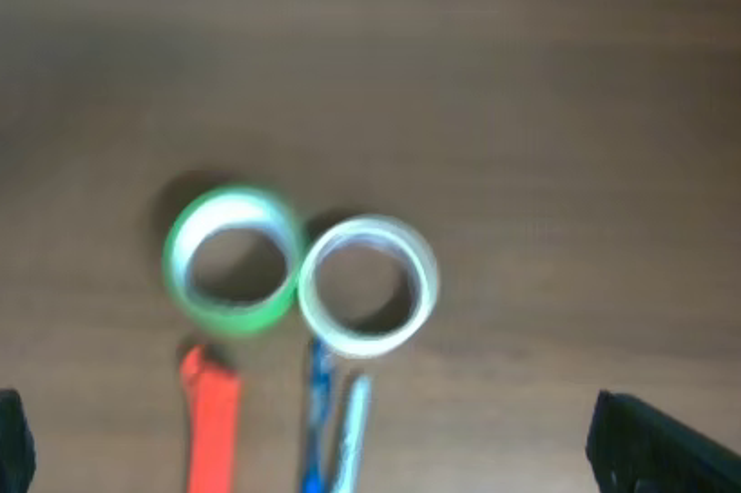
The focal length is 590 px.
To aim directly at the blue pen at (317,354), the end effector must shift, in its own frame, down.
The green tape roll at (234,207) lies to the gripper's left.
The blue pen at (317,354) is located 0.320 m from the end effector's fingertips.
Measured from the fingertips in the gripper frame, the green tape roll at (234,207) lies 0.058 m left, 0.100 m down and 0.299 m forward.
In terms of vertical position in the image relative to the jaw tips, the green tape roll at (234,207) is further up.
